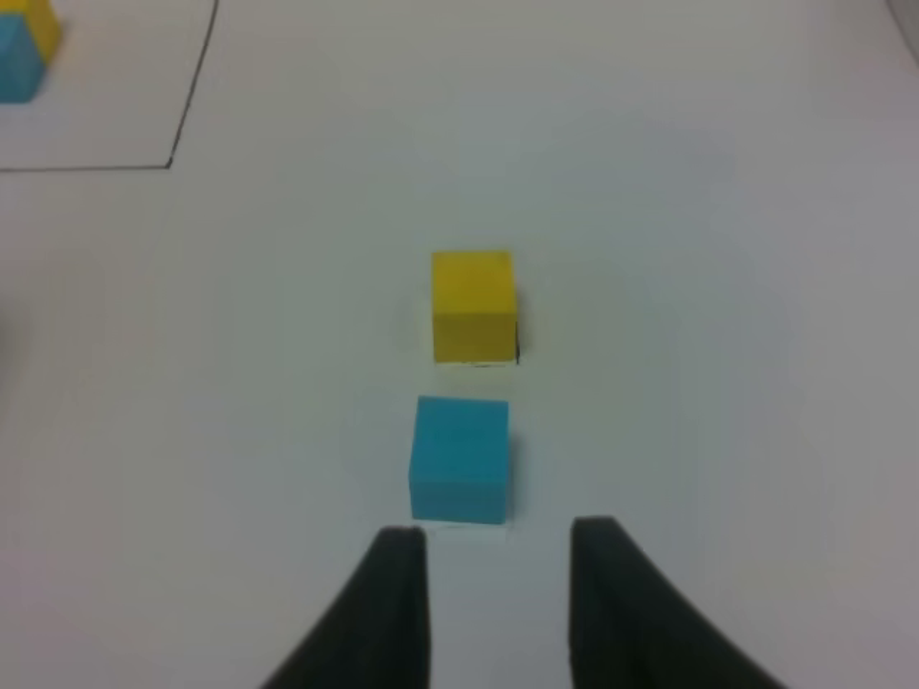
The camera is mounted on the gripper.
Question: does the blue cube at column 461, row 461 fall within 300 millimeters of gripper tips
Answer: Yes.

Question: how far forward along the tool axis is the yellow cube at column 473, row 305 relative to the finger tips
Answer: ~293 millimeters.

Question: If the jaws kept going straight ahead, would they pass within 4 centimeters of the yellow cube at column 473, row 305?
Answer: No.

